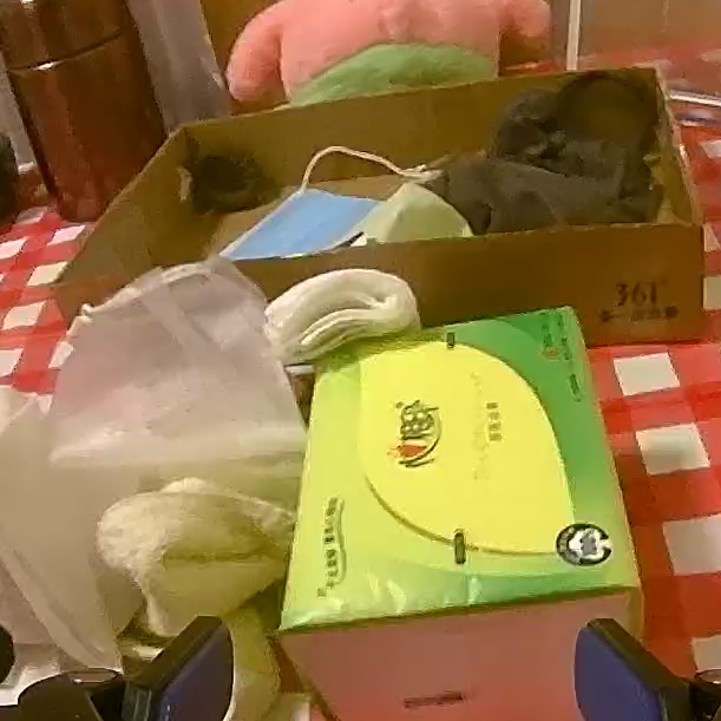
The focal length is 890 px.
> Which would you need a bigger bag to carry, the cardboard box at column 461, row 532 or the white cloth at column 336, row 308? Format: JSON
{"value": "the cardboard box"}
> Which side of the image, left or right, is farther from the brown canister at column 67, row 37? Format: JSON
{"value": "right"}
